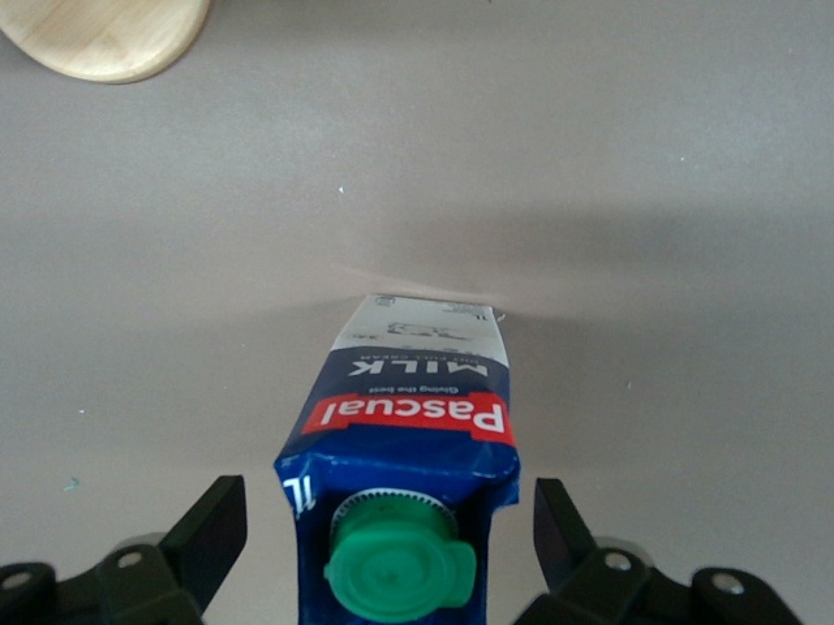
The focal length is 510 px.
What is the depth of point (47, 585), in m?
0.099
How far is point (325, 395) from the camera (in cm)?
15.6
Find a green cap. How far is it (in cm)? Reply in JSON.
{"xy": [398, 567], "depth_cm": 11.7}
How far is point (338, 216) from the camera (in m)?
0.292
